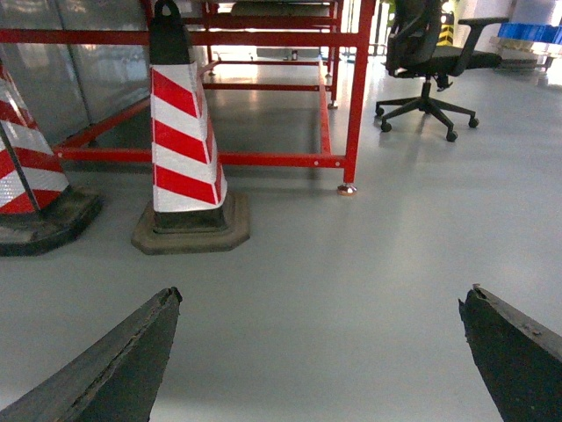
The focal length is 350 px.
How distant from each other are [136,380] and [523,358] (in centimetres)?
8.6

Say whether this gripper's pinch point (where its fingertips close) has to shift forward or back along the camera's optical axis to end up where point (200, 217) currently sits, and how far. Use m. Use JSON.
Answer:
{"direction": "forward", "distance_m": 1.000}

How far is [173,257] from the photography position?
105.5 centimetres

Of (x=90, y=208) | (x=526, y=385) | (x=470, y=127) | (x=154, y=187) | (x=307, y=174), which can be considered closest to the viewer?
(x=526, y=385)

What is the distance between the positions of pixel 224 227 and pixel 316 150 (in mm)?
869

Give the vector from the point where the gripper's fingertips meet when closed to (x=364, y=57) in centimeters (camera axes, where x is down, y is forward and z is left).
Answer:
(-54.6, 103.3, -24.8)

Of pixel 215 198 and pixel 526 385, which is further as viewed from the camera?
pixel 215 198

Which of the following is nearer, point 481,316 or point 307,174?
point 481,316

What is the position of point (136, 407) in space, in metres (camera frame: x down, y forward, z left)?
(0.044, 0.081, 0.035)

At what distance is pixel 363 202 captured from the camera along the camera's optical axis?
1.345 m

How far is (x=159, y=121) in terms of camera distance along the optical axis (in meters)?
0.976

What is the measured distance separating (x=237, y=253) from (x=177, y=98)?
1.549 feet

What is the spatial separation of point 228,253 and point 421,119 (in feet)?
6.101

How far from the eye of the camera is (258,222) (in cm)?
122.3

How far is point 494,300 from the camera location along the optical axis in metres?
0.089

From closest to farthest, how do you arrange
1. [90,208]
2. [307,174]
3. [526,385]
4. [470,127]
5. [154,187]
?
1. [526,385]
2. [154,187]
3. [90,208]
4. [307,174]
5. [470,127]

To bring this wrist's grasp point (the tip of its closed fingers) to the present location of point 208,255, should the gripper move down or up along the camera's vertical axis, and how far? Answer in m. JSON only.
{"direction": "down", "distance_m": 0.087}

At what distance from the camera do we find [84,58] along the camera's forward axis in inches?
70.43

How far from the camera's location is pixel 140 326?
0.272 feet

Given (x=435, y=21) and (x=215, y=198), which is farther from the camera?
(x=435, y=21)

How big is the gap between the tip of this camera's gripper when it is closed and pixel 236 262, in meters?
0.950

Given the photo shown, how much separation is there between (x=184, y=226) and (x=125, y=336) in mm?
1066

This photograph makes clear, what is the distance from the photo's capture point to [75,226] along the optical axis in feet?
3.714

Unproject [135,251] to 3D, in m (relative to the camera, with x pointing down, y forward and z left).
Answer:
(0.101, 1.077, 0.459)

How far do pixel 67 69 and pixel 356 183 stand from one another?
1.470m

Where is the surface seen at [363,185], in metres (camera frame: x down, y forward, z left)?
(-0.138, 1.469, -0.324)

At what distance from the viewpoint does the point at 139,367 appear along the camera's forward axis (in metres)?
0.082
